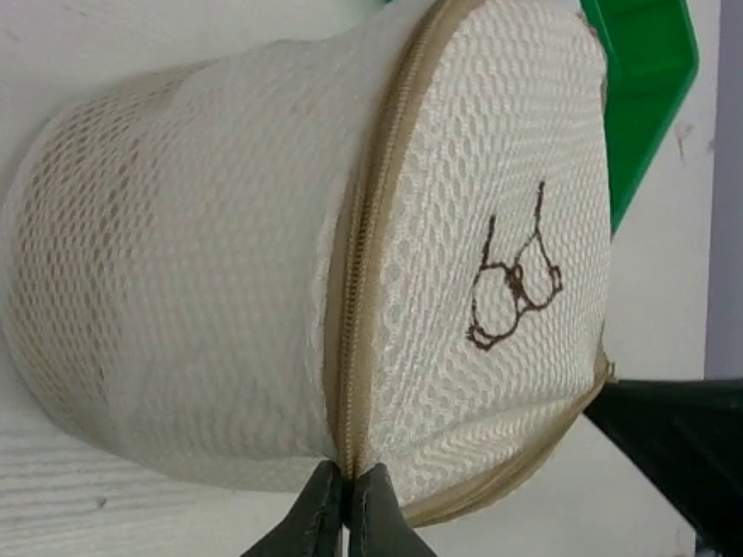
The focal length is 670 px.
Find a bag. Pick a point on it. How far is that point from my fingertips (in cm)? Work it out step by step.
Where the fingertips would meet: pixel (360, 468), depth ≈ 14.8 cm
Bag: pixel (285, 268), depth ≈ 13.8 cm
Ahead = object depth − fingertip depth = 13.8 − 14.8 = -1.0 cm
Right of the fingertips ≈ -1.5 cm
Down from the fingertips ≈ -4.3 cm
Distance = √(ahead² + right² + down²) = √((-1.0)² + (-1.5)² + (-4.3)²) = 4.7 cm
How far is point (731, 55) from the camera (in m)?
0.757
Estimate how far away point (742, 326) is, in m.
0.749
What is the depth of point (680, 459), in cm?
27.0
